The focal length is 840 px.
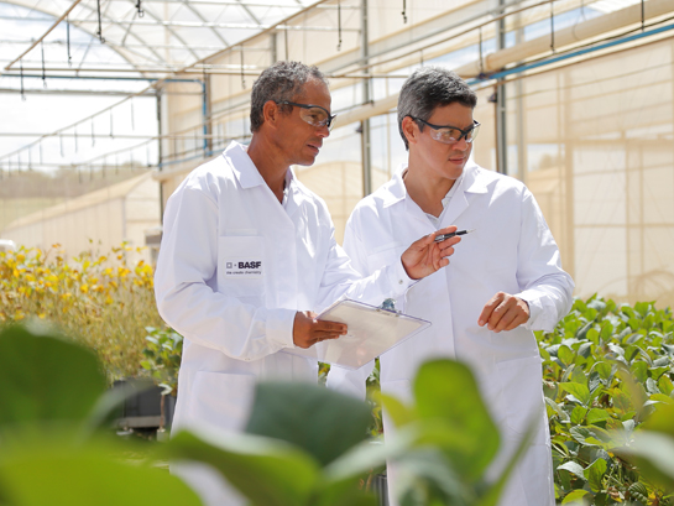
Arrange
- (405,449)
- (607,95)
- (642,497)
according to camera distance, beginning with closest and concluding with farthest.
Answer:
1. (405,449)
2. (642,497)
3. (607,95)

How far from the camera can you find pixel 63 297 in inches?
226

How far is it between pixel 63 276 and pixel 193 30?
10578mm

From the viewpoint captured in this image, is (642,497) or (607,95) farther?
(607,95)

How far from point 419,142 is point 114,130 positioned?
17.1 metres

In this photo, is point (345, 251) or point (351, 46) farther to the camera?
point (351, 46)

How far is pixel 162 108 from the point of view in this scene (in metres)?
18.3

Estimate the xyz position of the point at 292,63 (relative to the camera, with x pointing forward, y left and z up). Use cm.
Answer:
(227, 12, 51)

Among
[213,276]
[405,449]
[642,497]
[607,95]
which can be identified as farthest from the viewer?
[607,95]

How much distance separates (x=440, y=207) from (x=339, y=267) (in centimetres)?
33

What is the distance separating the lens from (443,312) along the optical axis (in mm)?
2180

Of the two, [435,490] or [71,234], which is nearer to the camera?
[435,490]

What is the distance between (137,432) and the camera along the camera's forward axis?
18.5 ft

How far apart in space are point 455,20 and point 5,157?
1209cm

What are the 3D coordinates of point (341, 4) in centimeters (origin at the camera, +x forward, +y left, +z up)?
(1157, -7, 342)

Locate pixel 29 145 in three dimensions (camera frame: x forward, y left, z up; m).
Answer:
(17.94, 6.53, 2.28)

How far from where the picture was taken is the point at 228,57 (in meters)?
15.2

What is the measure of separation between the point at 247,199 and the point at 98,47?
1645cm

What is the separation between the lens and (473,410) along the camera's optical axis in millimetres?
335

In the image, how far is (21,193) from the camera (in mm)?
18132

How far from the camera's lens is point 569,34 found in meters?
6.35

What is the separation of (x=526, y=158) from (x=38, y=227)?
13509 mm

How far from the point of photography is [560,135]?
744 cm
